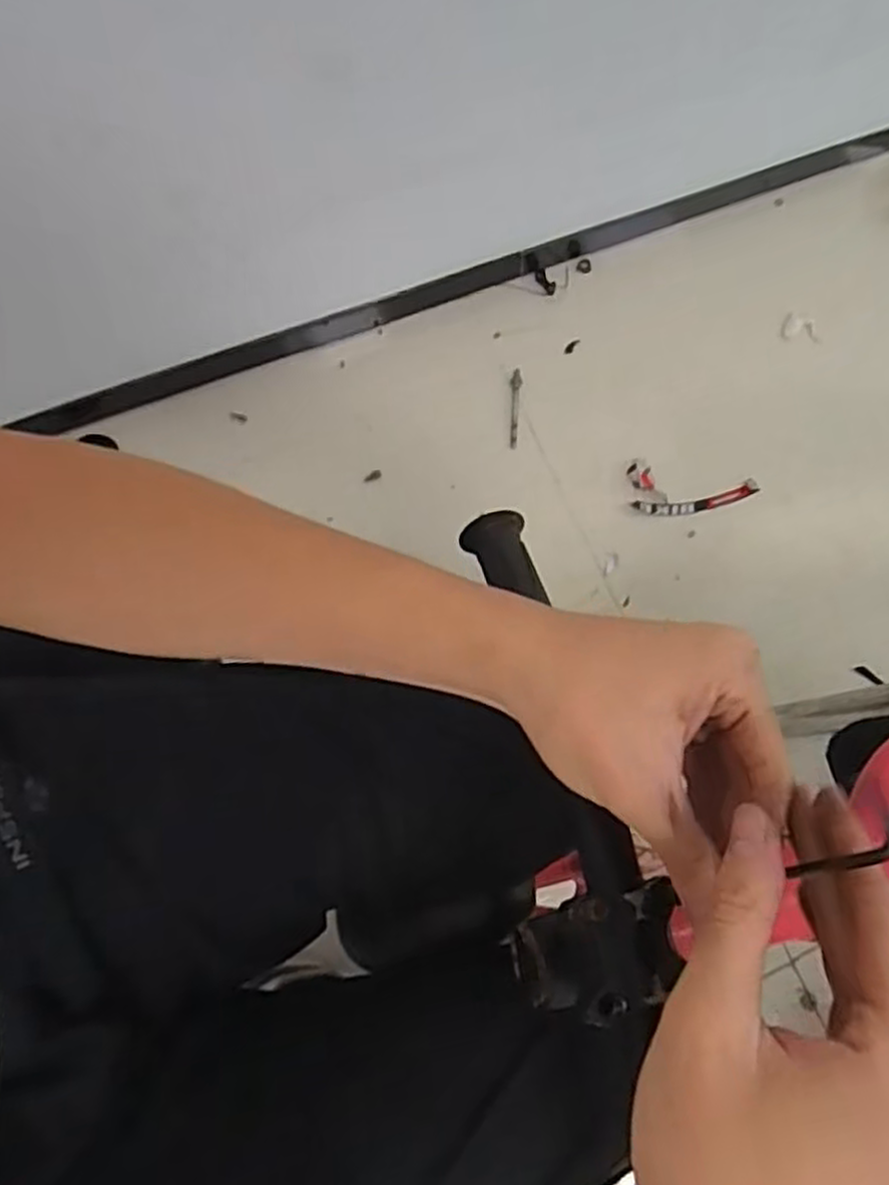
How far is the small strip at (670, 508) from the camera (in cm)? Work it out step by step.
Endpoints: (625, 472), (757, 494)
True size: about 17.5 cm
Apparent size = sqrt((757 - 625)^2 + (494 - 472)^2) = 134 px
Focal length: about 780 px
Depth = focal length * true size / apparent size = 780 * 17.5 / 134 = 101.9 cm
